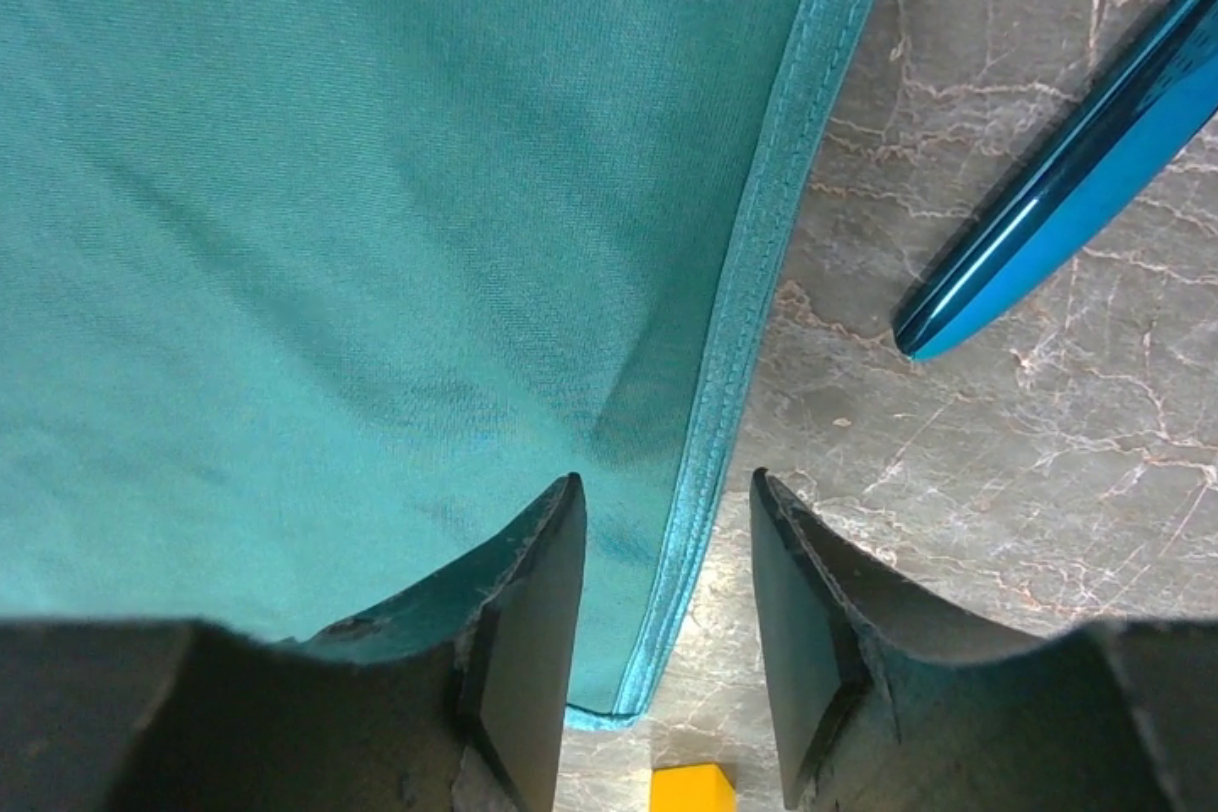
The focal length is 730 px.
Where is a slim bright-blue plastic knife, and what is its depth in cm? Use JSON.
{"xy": [1203, 43], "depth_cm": 10.5}
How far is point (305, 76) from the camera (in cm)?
11.4
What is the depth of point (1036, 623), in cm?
20.3
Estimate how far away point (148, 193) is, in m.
0.13
